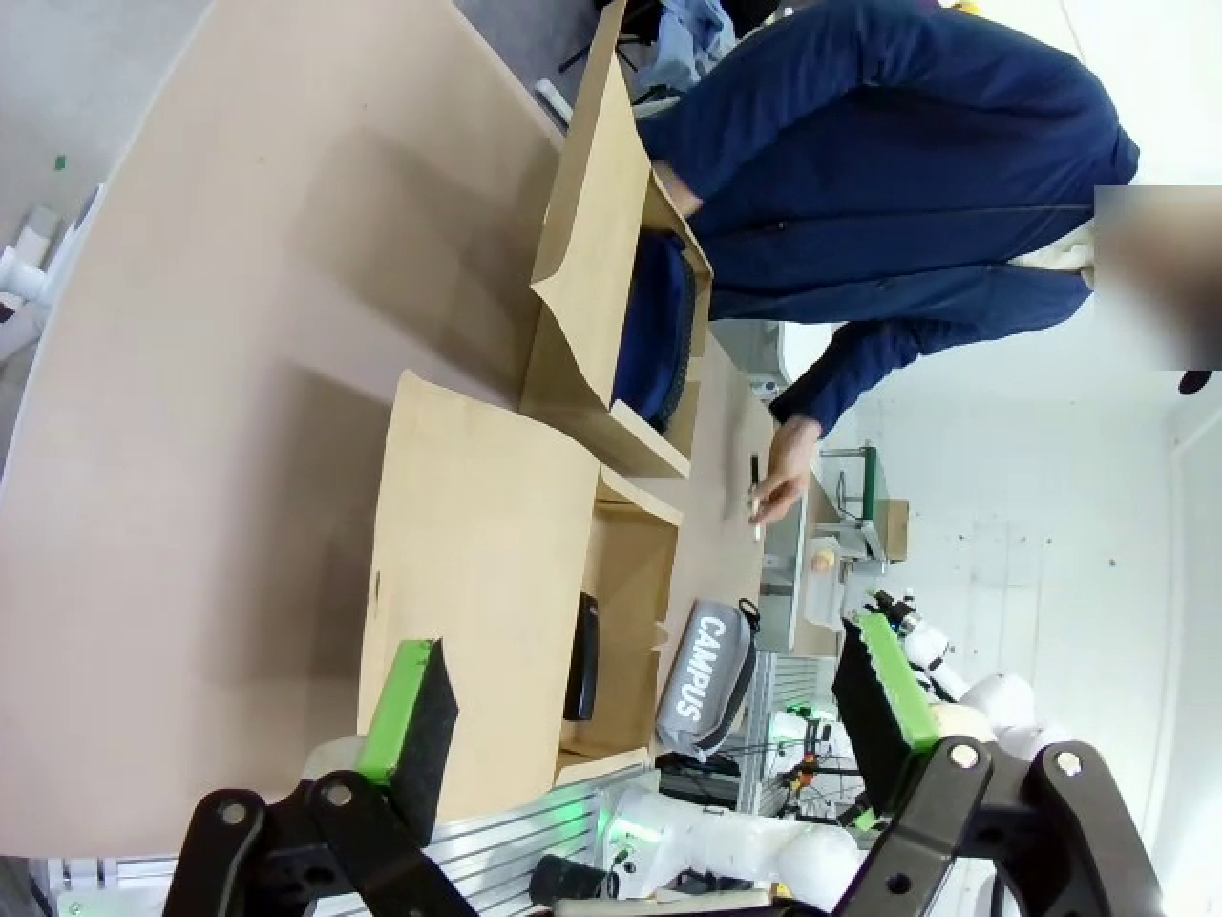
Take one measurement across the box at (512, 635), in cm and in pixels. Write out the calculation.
Actual size: about 24.6 cm
Edges: (490, 813), (540, 422)
Size in the image = sqrt((540 - 490)^2 + (813 - 422)^2) = 394 px
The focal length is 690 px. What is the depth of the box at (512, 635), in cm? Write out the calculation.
Distance = focal length * actual size / size in the image = 690 * 24.6 / 394 = 43.1 cm
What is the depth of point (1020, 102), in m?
0.557
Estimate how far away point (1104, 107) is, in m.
0.535
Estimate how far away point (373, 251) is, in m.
0.415
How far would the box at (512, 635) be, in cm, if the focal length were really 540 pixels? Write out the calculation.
Distance = focal length * actual size / size in the image = 540 * 24.6 / 394 = 33.7 cm
